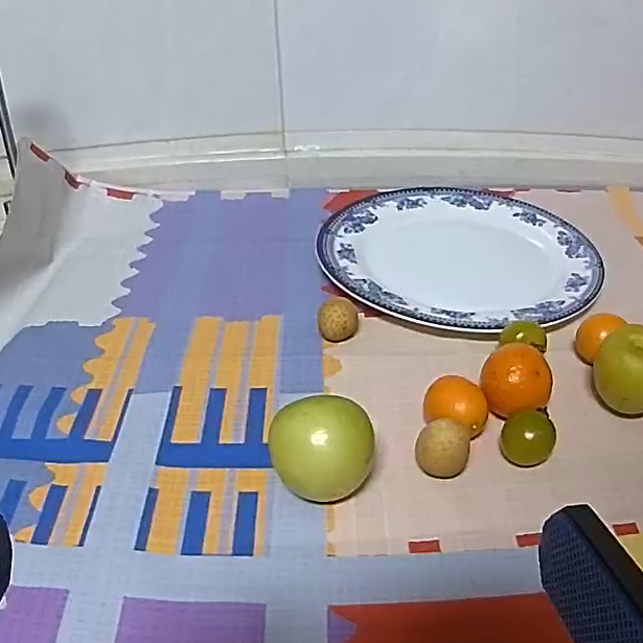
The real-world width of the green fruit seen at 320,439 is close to 4.7 centimetres.
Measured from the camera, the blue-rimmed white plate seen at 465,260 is 47.5 centimetres away.
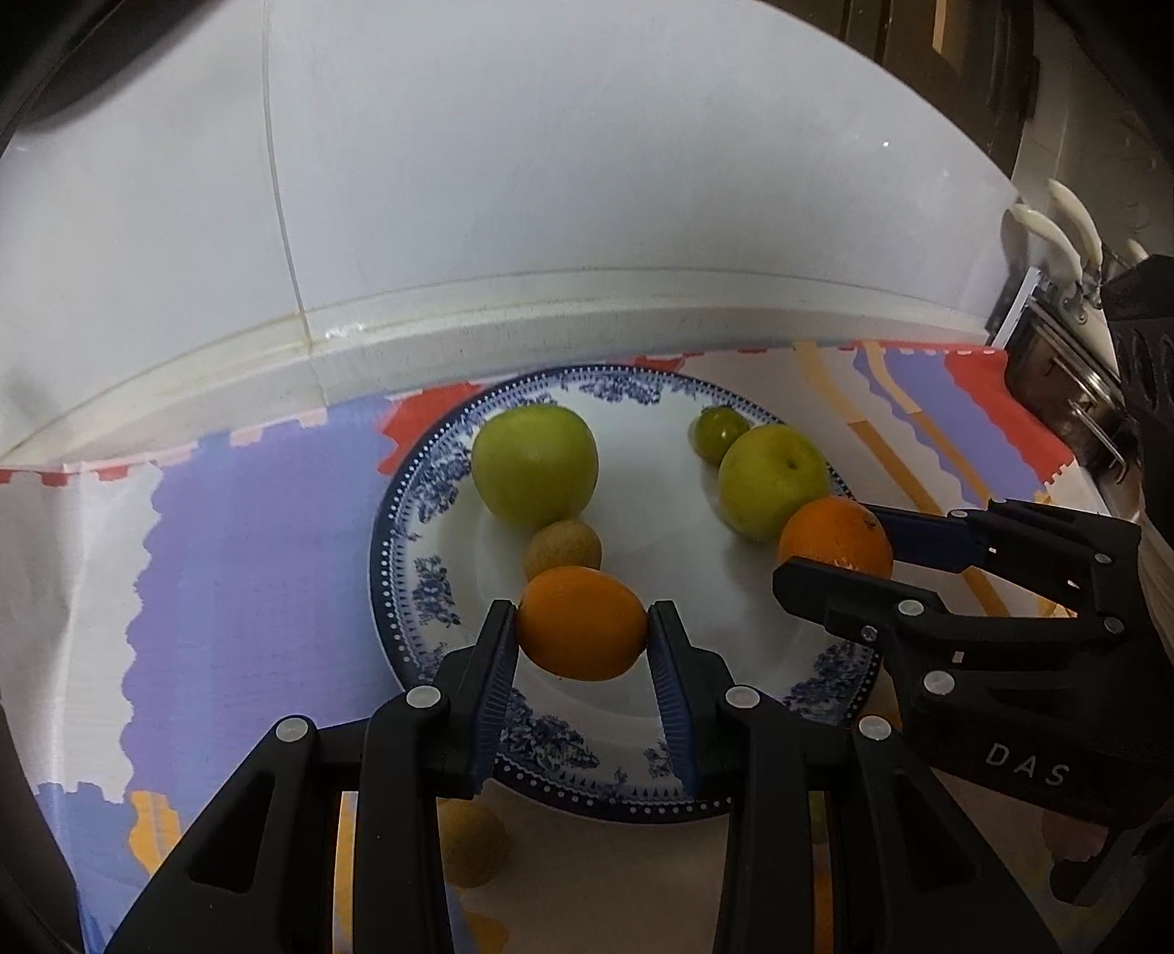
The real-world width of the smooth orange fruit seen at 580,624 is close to 3.2 centimetres.
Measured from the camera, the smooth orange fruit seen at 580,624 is 10.3 centimetres away.
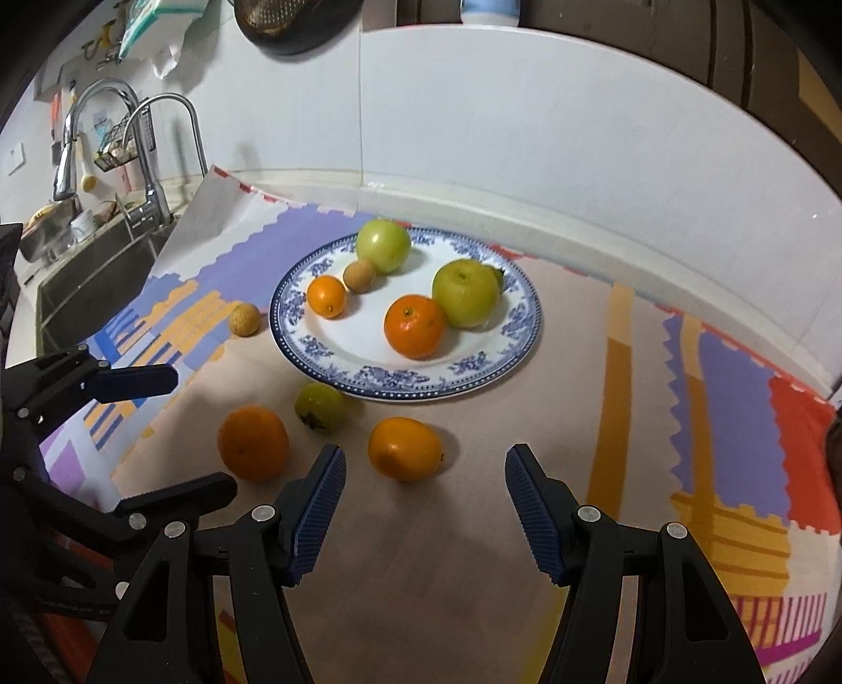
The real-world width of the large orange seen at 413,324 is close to 3.9 centimetres.
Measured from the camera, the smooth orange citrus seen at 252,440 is 14.0 centimetres away.
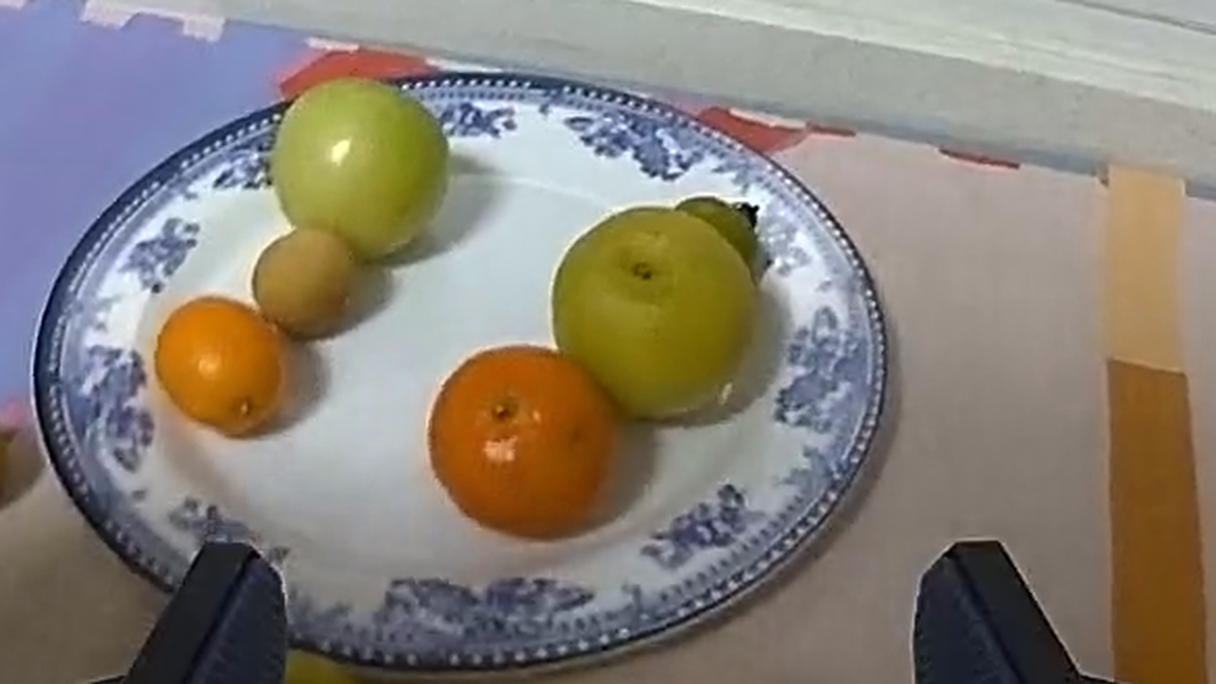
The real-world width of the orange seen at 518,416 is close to 3.9 centimetres.
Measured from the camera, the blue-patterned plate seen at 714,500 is 28.6 centimetres away.
